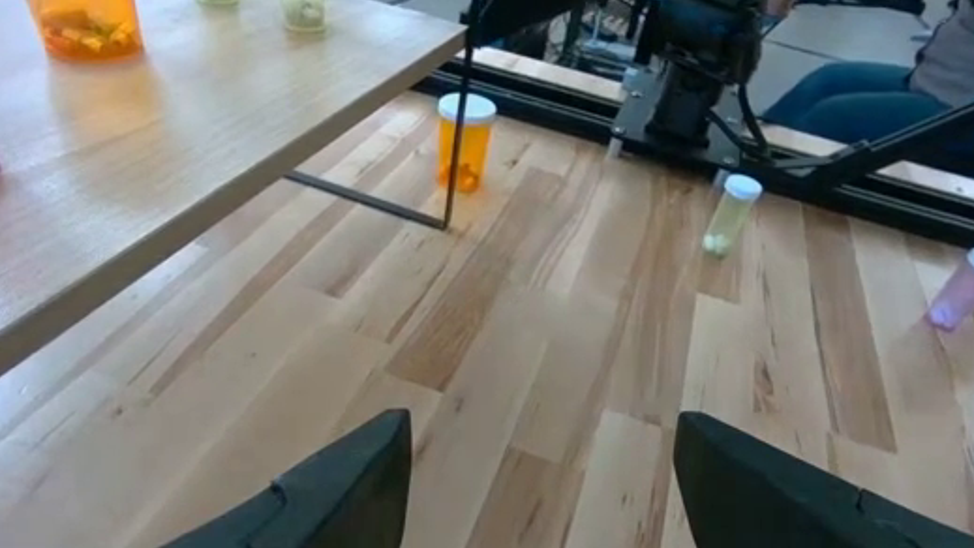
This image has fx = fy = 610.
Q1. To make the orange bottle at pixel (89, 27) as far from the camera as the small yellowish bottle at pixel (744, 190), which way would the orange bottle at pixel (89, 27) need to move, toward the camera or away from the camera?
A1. Away from the camera.

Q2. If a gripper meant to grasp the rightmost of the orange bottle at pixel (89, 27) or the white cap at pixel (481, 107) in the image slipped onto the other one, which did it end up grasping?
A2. The orange bottle.

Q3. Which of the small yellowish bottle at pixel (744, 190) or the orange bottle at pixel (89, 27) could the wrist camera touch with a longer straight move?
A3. The small yellowish bottle.

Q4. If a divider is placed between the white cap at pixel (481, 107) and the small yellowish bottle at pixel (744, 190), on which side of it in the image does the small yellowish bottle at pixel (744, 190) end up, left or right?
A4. Right.

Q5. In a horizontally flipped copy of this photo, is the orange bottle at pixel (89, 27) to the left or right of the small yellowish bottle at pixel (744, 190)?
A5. Right.

